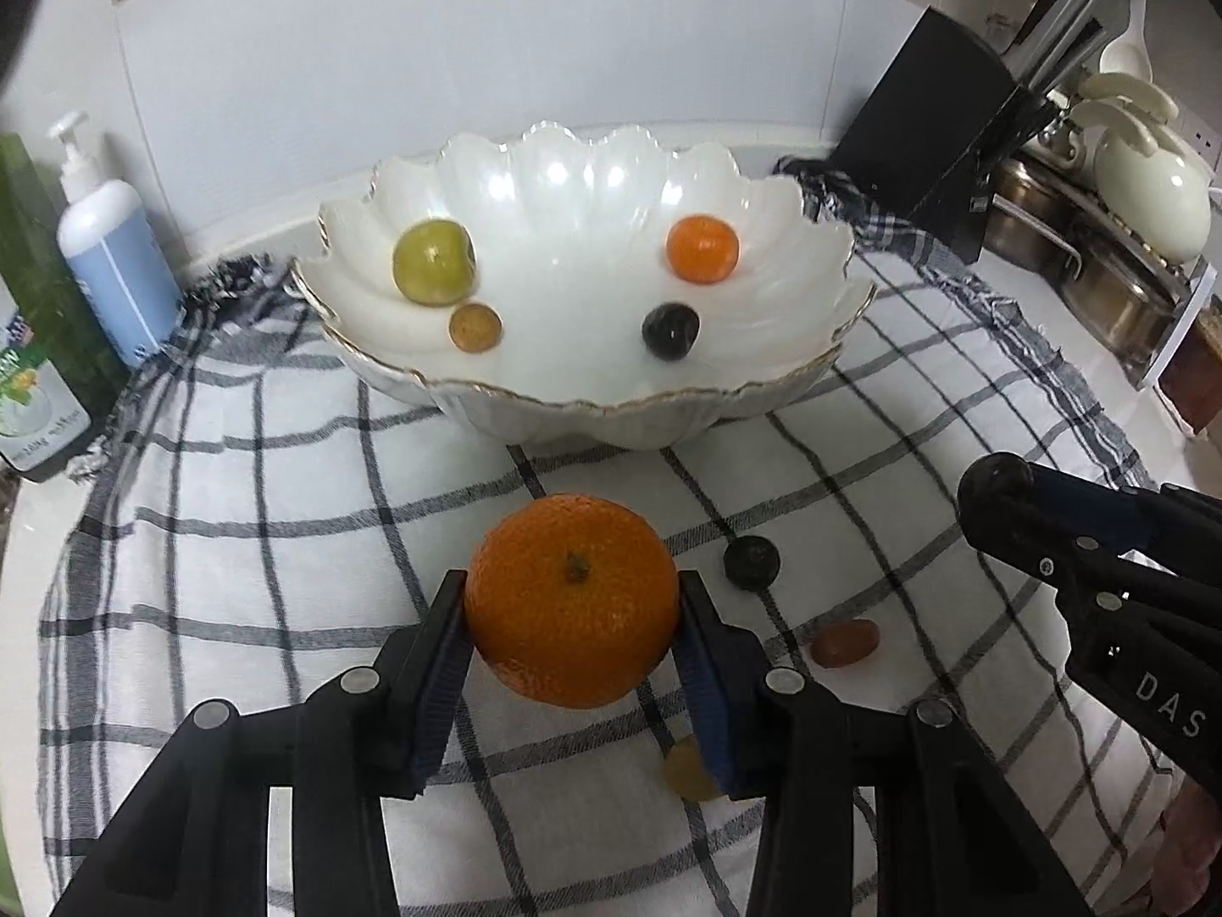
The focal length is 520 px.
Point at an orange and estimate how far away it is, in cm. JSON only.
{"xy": [574, 587], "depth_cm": 9.3}
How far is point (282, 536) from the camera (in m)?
0.200
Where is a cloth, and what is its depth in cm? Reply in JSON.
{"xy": [273, 515], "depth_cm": 20.6}
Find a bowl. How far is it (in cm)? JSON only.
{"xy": [569, 220], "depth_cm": 33.4}
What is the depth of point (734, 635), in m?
0.088
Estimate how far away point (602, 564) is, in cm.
9.5
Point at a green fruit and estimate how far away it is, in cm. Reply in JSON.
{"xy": [433, 255], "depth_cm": 25.5}
